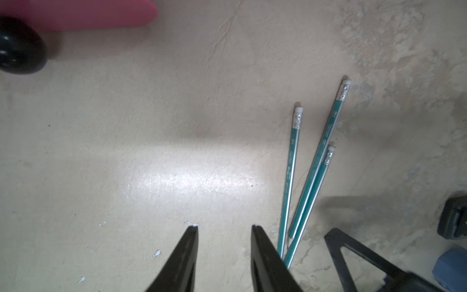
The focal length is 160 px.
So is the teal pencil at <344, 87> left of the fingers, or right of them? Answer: right
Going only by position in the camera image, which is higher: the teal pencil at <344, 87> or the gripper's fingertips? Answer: the teal pencil at <344, 87>
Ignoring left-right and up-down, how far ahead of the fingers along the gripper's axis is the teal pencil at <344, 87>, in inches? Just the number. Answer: 3.8
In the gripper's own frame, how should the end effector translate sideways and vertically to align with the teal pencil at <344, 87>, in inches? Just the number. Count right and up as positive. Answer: (4.3, 2.4)
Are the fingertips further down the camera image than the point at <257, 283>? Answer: no
